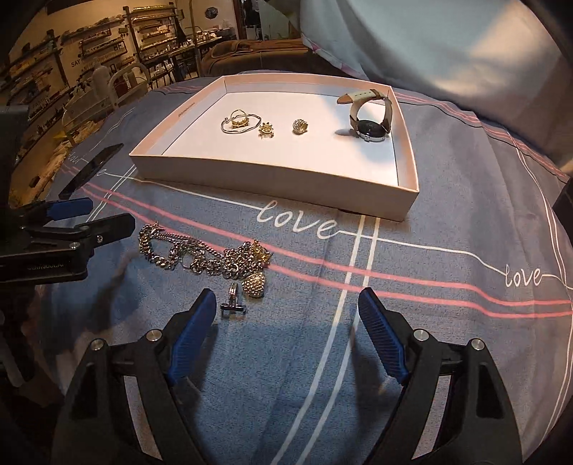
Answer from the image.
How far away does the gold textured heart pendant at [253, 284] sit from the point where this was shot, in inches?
5.7 in
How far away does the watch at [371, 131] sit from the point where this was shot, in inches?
9.1 in
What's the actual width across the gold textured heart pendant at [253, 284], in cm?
1.6 cm
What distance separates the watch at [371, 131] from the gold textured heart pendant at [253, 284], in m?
0.218 m
